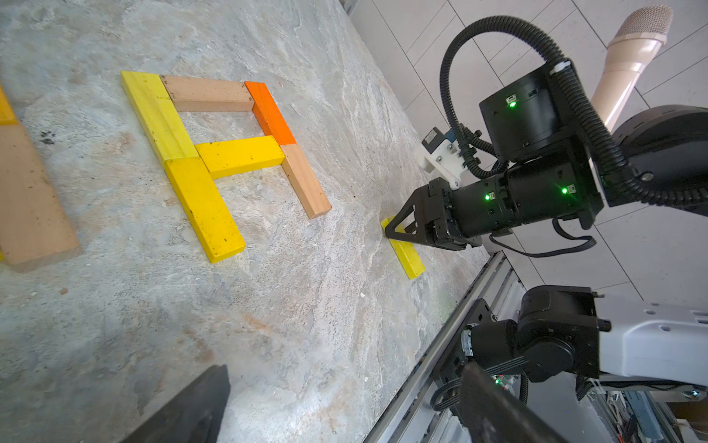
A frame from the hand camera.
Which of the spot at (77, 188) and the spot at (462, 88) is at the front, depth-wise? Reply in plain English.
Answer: The spot at (77, 188) is closer to the camera.
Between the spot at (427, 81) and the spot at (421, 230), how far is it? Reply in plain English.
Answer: I get 18.8 inches.
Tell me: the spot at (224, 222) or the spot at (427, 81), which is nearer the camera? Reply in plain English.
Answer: The spot at (224, 222), by the look of it.
